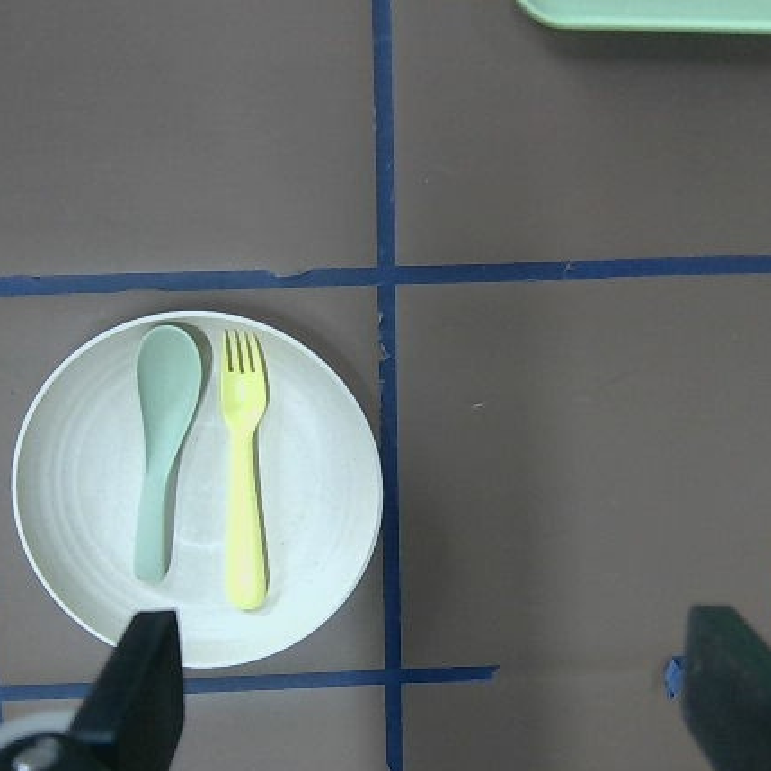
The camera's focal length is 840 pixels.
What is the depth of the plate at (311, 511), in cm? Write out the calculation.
True size ≈ 20.6 cm
Opposite edges: (18, 434), (378, 540)
Size in the image = √((378 - 18)² + (540 - 434)²) = 375 px
Depth = focal length × true size / size in the image = 840 × 20.6 / 375 = 46.1 cm
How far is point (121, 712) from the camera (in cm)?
11.1
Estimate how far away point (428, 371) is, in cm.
46.9
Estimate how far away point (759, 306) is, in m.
0.468
